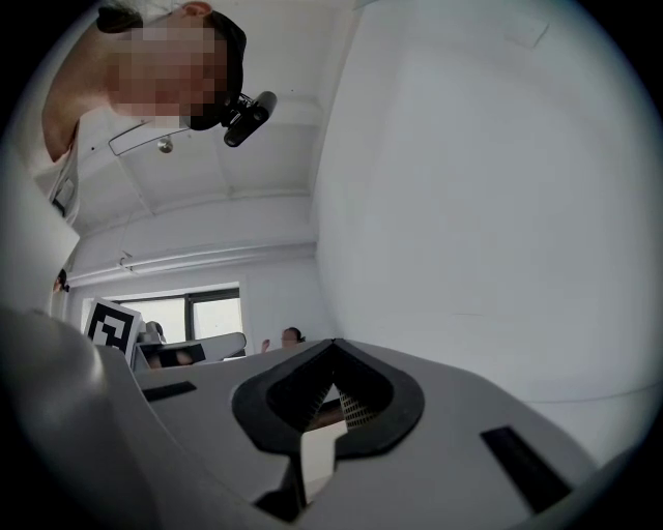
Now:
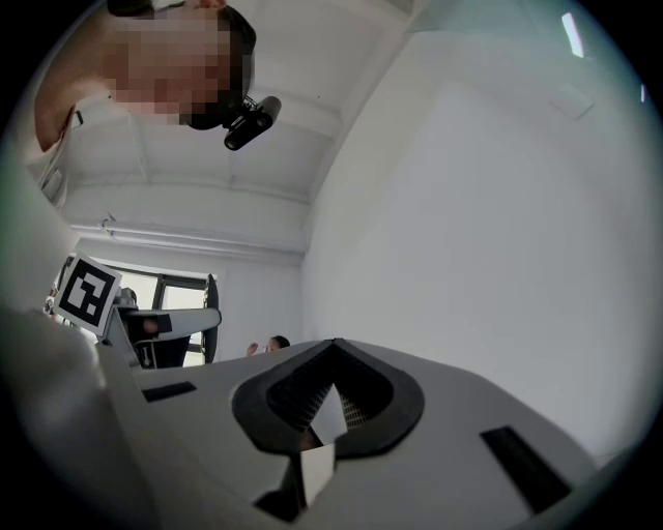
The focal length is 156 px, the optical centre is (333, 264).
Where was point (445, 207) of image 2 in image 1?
[432, 164]
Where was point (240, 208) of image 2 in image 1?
[246, 215]
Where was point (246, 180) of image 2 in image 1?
[244, 188]
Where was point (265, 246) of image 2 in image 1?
[278, 245]
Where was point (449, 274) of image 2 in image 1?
[448, 226]
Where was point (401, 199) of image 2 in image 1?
[391, 167]
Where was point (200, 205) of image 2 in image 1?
[207, 221]
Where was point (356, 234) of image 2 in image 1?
[359, 211]
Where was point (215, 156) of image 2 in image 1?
[210, 173]
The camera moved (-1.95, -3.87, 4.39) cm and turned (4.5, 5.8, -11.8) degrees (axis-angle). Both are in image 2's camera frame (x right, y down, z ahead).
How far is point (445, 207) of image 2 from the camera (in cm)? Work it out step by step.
Match in image 1: (432, 164)
Lens distortion: too large to triangulate
Depth by eye: about 37.6 cm
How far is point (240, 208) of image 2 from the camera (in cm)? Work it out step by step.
Match in image 1: (246, 215)
Lens distortion: too large to triangulate
Depth by eye: about 194.9 cm
